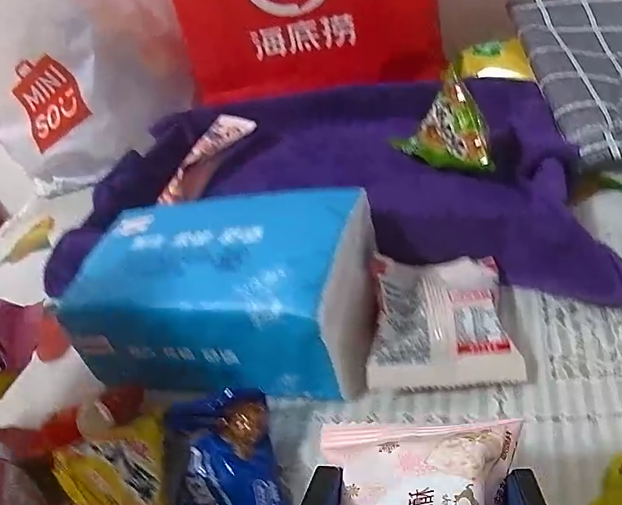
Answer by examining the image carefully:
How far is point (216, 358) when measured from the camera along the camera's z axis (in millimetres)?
221

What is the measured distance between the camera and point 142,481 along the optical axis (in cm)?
17.3

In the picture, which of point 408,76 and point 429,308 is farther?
point 408,76

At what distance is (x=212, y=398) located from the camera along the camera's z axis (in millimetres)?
208

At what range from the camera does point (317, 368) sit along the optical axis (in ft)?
0.67

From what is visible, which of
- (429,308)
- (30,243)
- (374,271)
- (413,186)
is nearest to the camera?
(429,308)

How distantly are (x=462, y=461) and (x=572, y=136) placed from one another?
28.2 cm

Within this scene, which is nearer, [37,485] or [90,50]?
[37,485]

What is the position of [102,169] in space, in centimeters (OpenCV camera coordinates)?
(-23.2, -9.8, 52.0)

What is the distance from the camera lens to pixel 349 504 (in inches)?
3.94

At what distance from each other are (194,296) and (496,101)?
29.5 centimetres

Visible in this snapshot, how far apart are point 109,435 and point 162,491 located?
0.03 m

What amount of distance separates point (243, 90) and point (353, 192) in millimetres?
274

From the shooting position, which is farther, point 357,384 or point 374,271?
point 374,271

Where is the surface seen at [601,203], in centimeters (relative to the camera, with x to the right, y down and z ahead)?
(18.1, -3.8, 28.1)

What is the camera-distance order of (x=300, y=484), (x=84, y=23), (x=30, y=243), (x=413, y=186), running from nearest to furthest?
1. (x=300, y=484)
2. (x=413, y=186)
3. (x=84, y=23)
4. (x=30, y=243)

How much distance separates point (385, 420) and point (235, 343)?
7.2cm

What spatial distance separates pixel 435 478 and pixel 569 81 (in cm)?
34.3

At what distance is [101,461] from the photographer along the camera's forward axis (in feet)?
0.54

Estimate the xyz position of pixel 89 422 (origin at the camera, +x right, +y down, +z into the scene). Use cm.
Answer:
(-10.3, 6.9, 20.0)

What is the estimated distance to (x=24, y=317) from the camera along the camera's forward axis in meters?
0.23

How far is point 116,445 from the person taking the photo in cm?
17.6

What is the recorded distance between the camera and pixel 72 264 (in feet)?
1.13
